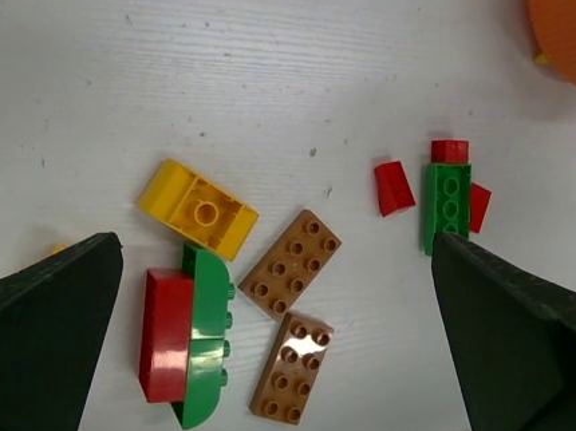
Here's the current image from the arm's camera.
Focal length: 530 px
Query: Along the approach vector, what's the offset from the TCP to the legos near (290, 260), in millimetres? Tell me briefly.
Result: Estimated 83 mm.
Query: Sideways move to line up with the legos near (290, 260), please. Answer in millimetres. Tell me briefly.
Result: It comes to 4 mm to the right.
